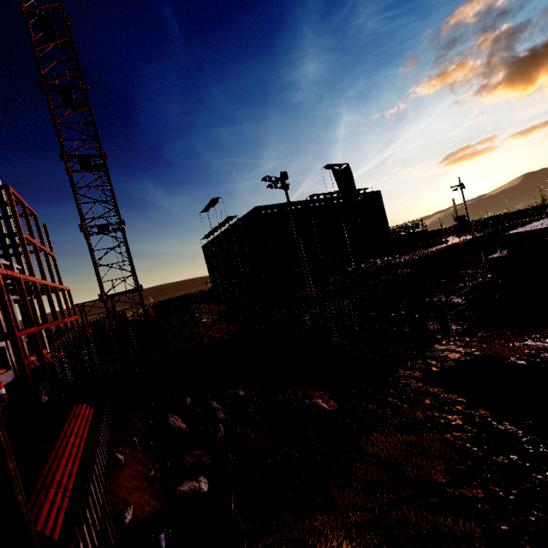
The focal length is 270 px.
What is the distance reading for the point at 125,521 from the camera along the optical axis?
849 cm

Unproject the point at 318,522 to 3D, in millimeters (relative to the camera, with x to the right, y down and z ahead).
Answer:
(690, 3819, 4207)

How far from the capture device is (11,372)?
24266 mm

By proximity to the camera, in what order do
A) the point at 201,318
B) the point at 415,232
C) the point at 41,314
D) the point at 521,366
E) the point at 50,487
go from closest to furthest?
the point at 50,487 → the point at 521,366 → the point at 41,314 → the point at 201,318 → the point at 415,232

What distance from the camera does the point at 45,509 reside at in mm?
5109

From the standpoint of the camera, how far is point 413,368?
830 cm

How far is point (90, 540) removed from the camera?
6.20m

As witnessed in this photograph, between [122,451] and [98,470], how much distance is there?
11.2 ft

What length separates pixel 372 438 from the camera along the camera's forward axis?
5734 mm

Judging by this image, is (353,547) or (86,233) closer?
(353,547)

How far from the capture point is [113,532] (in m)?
8.08

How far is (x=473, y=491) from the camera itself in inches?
162

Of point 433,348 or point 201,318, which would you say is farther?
point 201,318

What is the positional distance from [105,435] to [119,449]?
954mm

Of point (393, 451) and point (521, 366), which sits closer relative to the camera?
point (393, 451)

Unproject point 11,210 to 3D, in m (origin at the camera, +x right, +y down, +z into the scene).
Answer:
(-21.82, -5.30, 22.78)

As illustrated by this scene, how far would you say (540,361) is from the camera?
688 centimetres

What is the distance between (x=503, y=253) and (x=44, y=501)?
1525 cm

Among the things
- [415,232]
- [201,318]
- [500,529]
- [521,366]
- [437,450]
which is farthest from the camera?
[415,232]

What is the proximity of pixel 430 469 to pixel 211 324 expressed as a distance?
23.3 metres

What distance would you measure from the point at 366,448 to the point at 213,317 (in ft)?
87.3

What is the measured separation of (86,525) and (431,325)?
1268 inches

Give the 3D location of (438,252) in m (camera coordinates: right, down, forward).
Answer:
(26.51, -3.51, 44.06)
